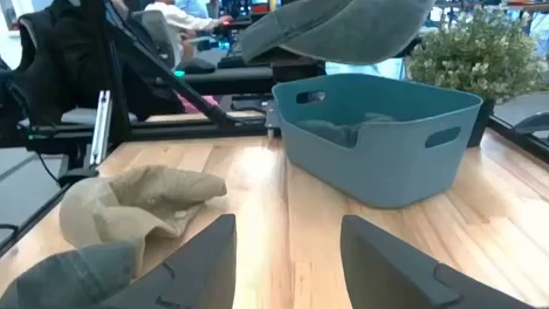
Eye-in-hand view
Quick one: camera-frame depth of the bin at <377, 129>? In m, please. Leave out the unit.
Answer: 0.419
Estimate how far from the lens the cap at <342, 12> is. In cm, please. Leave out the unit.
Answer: 43.3
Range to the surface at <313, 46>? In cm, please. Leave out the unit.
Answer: 44.8
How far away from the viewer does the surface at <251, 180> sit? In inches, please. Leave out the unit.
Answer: 23.1
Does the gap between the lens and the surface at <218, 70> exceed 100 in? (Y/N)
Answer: N
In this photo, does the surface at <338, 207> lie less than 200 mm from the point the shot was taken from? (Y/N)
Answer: N
